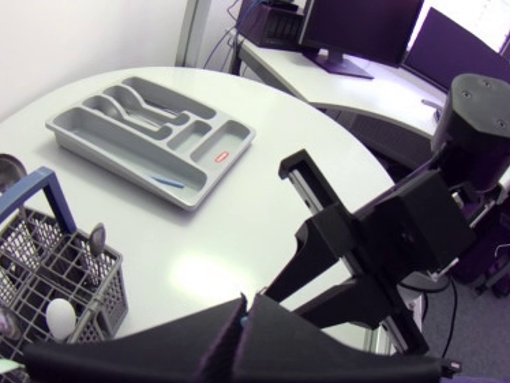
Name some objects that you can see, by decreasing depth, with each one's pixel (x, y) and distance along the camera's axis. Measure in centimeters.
- white desk: [393, 96]; 132.5 cm
- black computer monitor: [377, 30]; 115.9 cm
- metal spoon: [120, 112]; 57.9 cm
- gray cutlery tray: [168, 143]; 53.7 cm
- metal spoon: [97, 237]; 26.7 cm
- white spoon: [60, 316]; 20.3 cm

